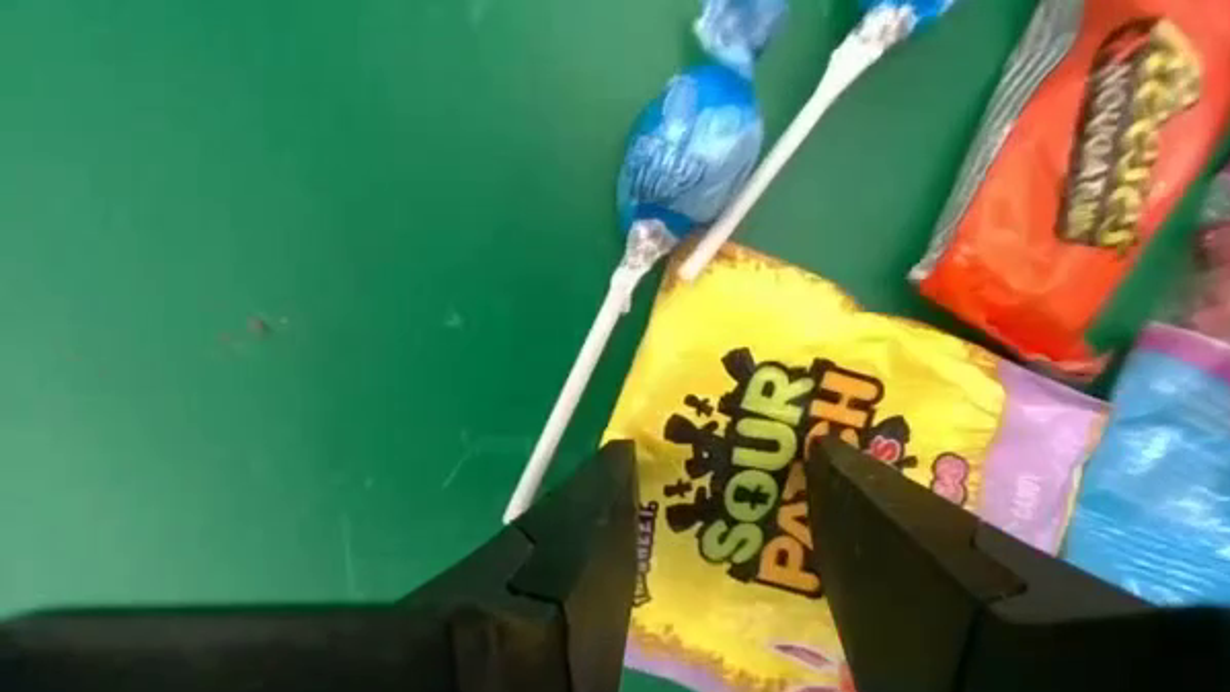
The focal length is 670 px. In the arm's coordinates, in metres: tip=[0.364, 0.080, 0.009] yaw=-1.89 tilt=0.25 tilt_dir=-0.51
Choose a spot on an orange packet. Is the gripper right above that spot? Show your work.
Orange packet: at (1089, 165)
Spot straight below the gripper: (719, 484)
Gap right in the image ≈ 0.054 m
Gap up in the image ≈ 0.050 m
Image right, in the arm's axes = (cos(yaw), sin(yaw)) = (cos(-1.89), sin(-1.89)) = (-0.314, -0.949)
Image up, in the arm's axes = (-sin(yaw), cos(yaw)) = (0.949, -0.314)
Move = gap right × image right + gap up × image up = 0.054 × (-0.314, -0.949) + 0.050 × (0.949, -0.314) = (0.030, -0.067) m
New position = tip + move = (0.364, 0.080) + (0.030, -0.067) = (0.394, 0.013) m
Length of the move = √(0.030² + (-0.067)²) = 0.073 m
Lined up (within 0.02 m)? 0.073 ≥ 0.02, so no
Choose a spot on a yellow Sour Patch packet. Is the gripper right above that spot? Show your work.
Yellow Sour Patch packet: at (766, 448)
Spot straight below the gripper: (719, 484)
Gap right in the image ≈ 0.007 m
Gap up in the image ≈ 0.008 m
Image right, in the arm's axes = (cos(yaw), sin(yaw)) = (cos(-1.89), sin(-1.89)) = (-0.314, -0.949)
Image up, in the arm's axes = (-sin(yaw), cos(yaw)) = (0.949, -0.314)
Move = gap right × image right + gap up × image up = 0.007 × (-0.314, -0.949) + 0.008 × (0.949, -0.314) = (0.005, -0.009) m
New position = tip + move = (0.364, 0.080) + (0.005, -0.009) = (0.369, 0.071) m
Length of the move = √(0.005² + (-0.009)²) = 0.010 m
Lined up (within 0.02 m)? 0.010 < 0.02, so yes
